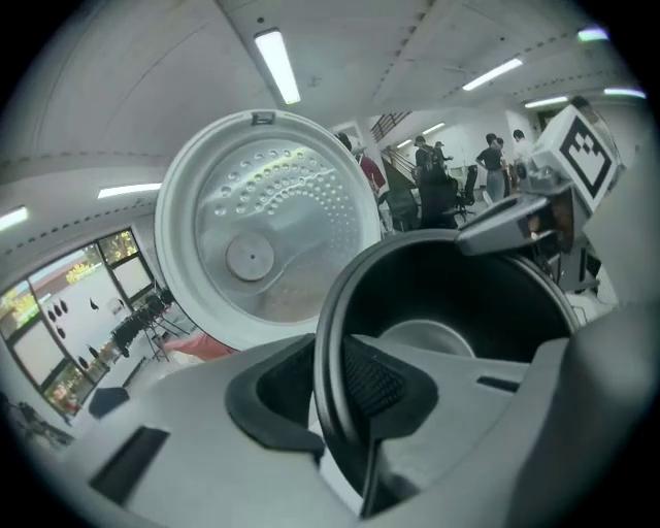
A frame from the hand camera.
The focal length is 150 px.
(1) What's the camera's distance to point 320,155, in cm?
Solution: About 18.1 cm.
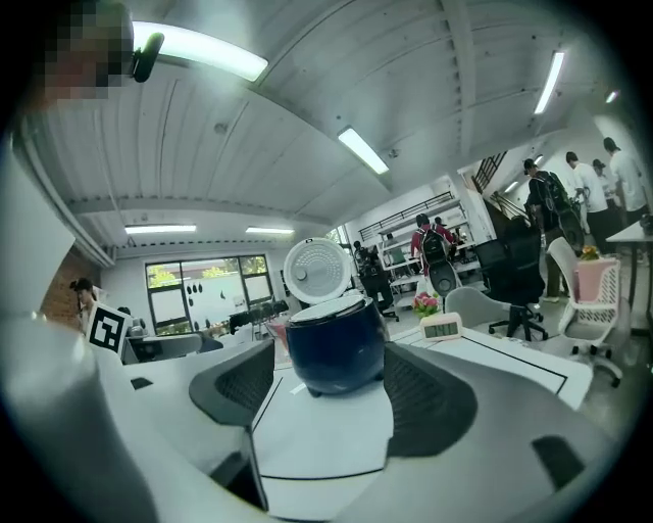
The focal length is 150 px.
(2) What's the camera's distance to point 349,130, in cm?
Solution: About 131.5 cm.
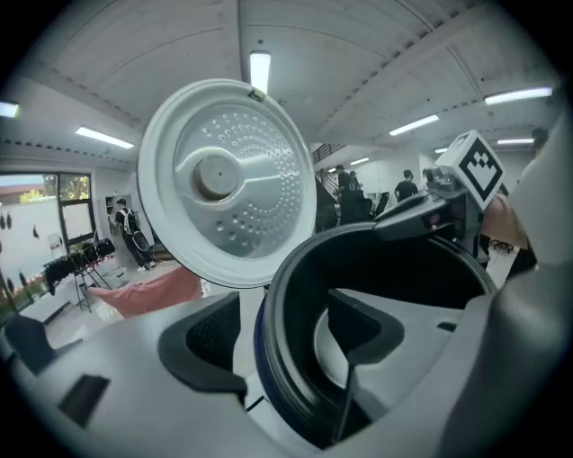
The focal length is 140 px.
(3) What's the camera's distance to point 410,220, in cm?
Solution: About 12.3 cm.
